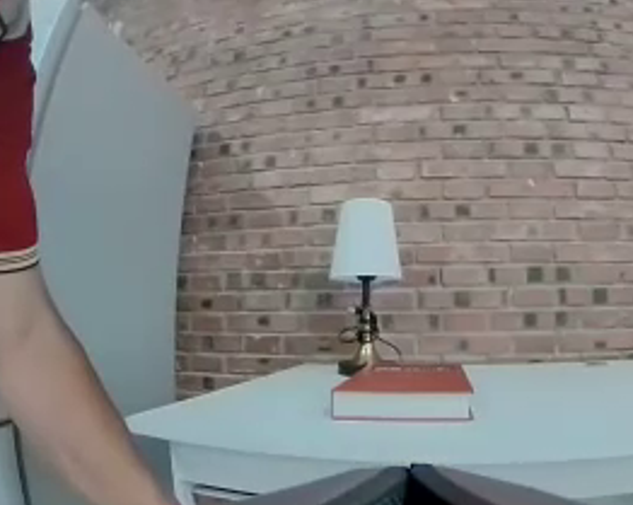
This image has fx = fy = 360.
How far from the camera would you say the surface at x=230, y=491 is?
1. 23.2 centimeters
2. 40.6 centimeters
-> 2
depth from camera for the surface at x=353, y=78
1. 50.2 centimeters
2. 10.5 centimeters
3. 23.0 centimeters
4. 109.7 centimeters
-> 4
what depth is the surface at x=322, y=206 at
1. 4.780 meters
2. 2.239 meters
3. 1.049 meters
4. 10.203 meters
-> 3
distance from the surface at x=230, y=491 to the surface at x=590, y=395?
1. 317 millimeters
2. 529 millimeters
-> 2
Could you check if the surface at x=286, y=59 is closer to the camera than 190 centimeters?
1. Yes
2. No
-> 1
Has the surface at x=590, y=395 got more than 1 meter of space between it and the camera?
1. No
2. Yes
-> 1
